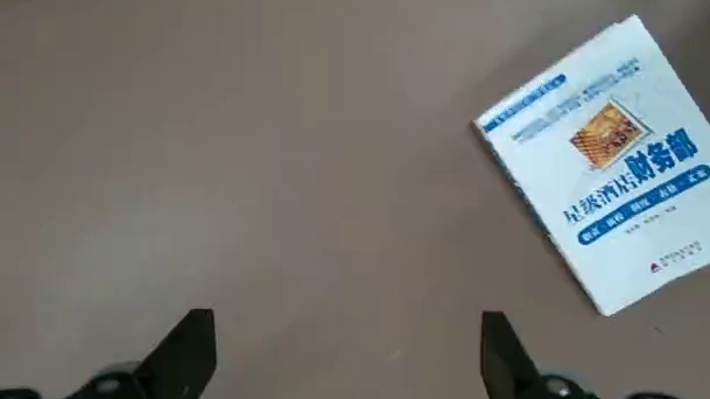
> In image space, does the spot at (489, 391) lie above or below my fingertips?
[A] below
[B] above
A
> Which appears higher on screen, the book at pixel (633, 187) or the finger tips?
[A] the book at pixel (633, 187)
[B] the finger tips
A
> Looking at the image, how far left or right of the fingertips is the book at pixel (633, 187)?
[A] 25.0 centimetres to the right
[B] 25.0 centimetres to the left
A
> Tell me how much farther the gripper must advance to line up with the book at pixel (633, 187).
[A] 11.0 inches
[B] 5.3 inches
A
